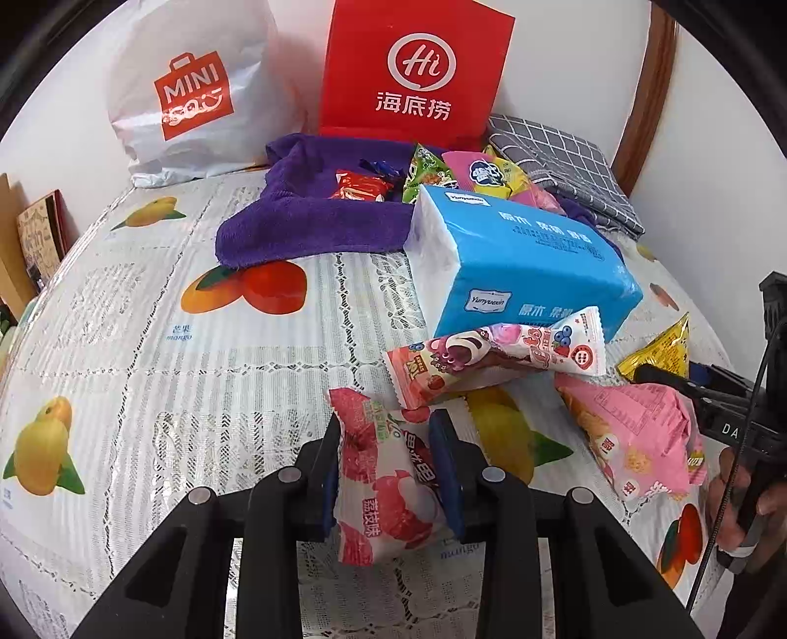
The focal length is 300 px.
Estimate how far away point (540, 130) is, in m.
0.411
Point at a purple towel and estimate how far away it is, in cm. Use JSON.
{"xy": [305, 226], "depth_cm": 18.4}
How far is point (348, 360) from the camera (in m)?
0.150
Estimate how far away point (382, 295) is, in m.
0.185
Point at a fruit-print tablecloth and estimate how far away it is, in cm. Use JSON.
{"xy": [148, 344], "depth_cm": 13.1}
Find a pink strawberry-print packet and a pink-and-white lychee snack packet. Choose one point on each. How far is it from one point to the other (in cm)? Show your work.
Pink strawberry-print packet: at (492, 354), depth ~ 13.3 cm
Pink-and-white lychee snack packet: at (389, 497), depth ~ 8.9 cm
Difference across the image ~ 6.5 cm
Depth difference = 13.3 - 8.9 = 4.4 cm
Total distance = sqrt(difference across the image**2 + depth difference**2) = sqrt(6.5**2 + 4.4**2) = 7.8 cm
